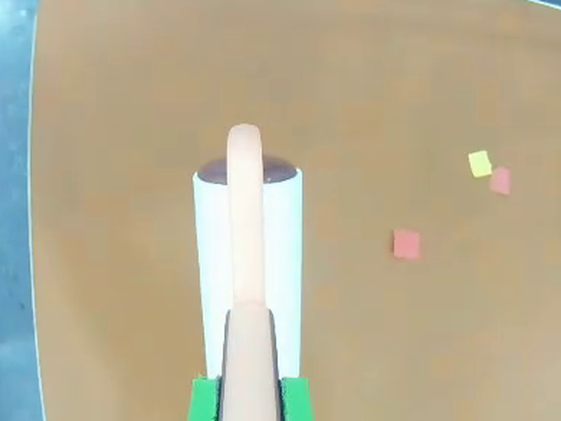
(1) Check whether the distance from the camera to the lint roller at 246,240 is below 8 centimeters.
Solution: No.
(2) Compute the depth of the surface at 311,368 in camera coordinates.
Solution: 41.3 centimeters, roughly.
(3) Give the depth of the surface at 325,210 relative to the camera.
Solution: 40.7 centimeters, roughly.
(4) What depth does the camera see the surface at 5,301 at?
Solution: 116.6 centimeters from the camera.
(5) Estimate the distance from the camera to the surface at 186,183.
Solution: Its depth is about 39.3 centimeters.
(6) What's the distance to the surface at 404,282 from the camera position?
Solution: 41.7 centimeters.
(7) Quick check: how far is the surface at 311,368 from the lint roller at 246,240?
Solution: About 27.2 centimeters.
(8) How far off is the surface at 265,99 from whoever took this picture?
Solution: Roughly 39.8 centimeters.
